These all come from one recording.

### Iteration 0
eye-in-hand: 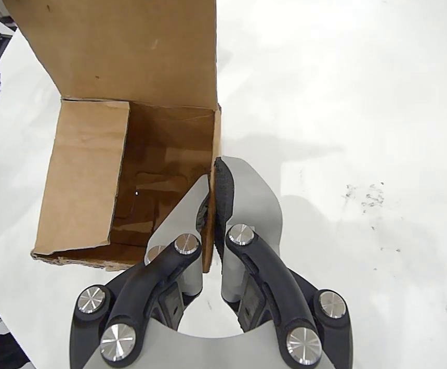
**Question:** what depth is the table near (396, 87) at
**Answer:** 6.8 inches

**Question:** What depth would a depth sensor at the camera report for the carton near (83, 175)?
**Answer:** 5.0 inches


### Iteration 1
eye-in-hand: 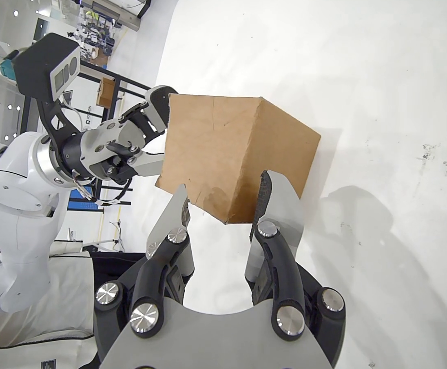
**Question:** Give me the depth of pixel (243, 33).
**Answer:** 10.3 inches

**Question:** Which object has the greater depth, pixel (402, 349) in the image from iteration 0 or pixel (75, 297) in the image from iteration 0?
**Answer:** Pixel (75, 297) in the image from iteration 0

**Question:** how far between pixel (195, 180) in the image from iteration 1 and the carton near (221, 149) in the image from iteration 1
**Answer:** 1.3 inches

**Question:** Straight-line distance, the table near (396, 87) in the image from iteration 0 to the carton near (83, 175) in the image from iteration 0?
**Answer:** 8.3 inches

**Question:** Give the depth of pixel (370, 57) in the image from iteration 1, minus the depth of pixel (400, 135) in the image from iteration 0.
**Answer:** -1.0 inches

